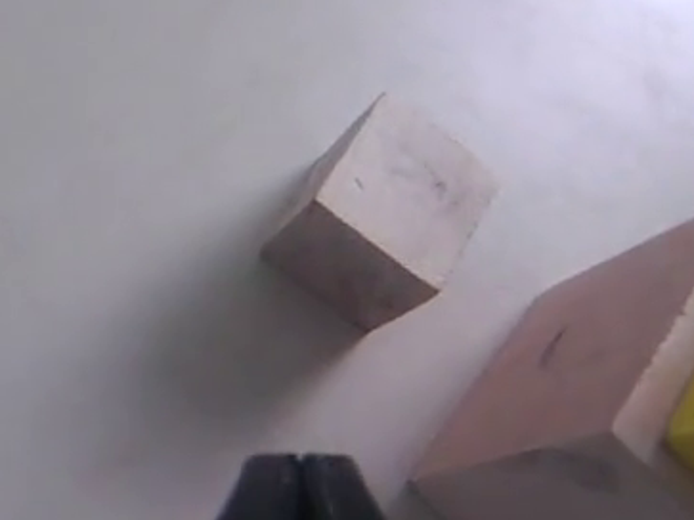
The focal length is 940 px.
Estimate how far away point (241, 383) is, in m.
0.239
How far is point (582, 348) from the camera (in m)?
0.223
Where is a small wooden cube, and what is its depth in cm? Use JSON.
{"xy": [375, 232], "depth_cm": 22.5}
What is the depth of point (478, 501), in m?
0.231
